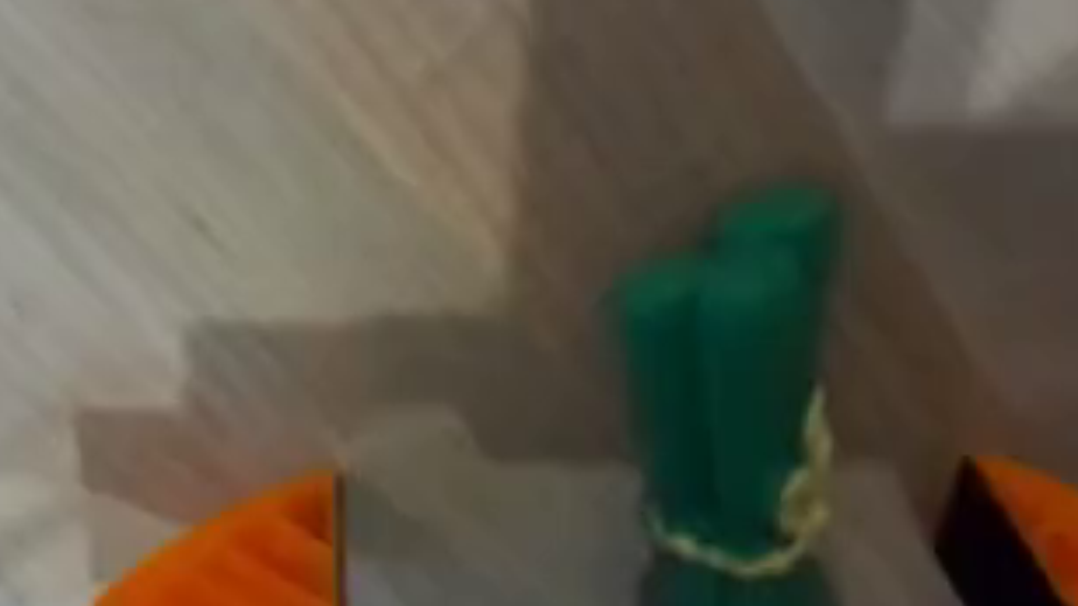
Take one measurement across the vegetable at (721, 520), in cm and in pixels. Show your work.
Actual size ≈ 2.5 cm
Opposite edges: (647, 525), (829, 514)
Size in pixels = √((829 - 647)² + (525 - 514)²) = 182 px
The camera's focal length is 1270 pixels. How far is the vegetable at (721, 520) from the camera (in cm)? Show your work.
Depth = focal length × actual size / size in pixels = 1270 × 2.5 / 182 = 17.4 cm
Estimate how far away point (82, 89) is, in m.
0.163
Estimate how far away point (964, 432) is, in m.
0.193
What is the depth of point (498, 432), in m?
0.192
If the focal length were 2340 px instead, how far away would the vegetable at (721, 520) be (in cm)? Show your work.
Depth = focal length × actual size / size in pixels = 2340 × 2.5 / 182 = 32.1 cm
